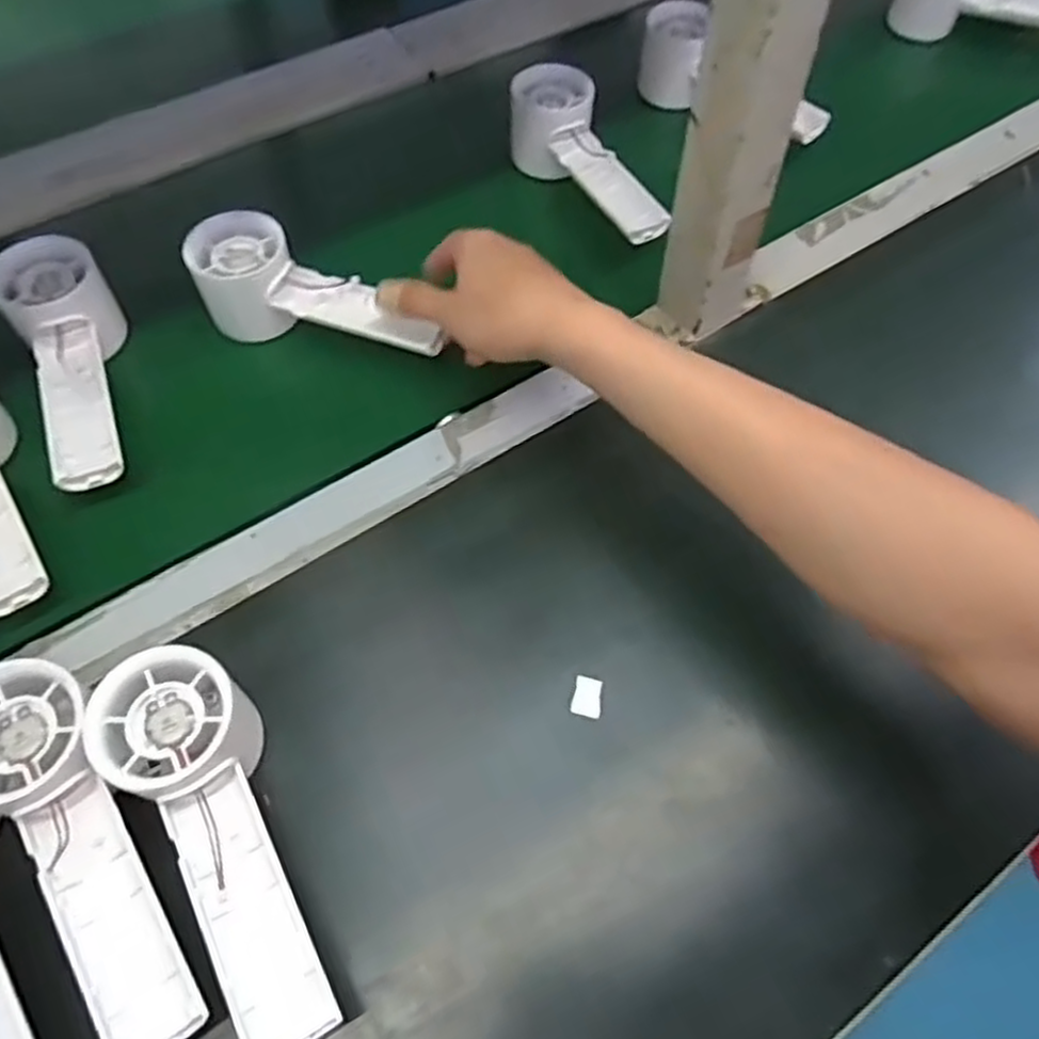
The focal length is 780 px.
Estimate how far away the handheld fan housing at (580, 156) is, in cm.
54.5
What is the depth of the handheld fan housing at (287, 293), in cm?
47.2
